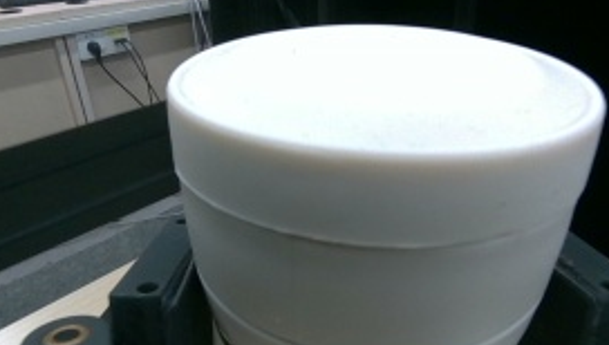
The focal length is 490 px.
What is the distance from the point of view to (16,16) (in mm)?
1403

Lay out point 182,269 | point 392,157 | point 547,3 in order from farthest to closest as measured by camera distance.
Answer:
point 547,3
point 182,269
point 392,157

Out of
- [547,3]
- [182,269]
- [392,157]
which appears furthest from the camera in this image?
[547,3]

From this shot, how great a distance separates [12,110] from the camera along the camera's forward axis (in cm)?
145.7

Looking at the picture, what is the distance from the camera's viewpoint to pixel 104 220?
29.4cm

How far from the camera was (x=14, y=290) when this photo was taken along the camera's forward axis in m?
1.45

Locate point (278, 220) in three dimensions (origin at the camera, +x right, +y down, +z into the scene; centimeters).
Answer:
(-0.3, 0.5, 5.2)

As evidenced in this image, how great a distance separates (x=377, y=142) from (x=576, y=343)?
0.165ft

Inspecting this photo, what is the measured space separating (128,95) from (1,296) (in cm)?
74.8

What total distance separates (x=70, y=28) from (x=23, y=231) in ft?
4.60

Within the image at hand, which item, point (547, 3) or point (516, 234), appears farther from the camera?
point (547, 3)

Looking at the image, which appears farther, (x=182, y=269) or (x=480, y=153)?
(x=182, y=269)

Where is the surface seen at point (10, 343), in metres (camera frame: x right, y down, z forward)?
(-0.263, 0.153, 0.430)

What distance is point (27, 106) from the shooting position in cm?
148.1

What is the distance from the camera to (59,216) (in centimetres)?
27.5

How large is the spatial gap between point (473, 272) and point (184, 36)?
6.128 ft

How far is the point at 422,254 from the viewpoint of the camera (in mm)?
51

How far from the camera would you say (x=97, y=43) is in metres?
1.56

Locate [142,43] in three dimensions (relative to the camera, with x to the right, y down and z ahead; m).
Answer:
(-0.547, -0.433, 1.689)

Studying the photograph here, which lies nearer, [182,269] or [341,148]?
[341,148]

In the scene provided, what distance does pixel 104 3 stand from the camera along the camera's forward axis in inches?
62.10

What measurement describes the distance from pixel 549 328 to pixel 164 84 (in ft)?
6.02

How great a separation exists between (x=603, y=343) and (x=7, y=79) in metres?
1.64
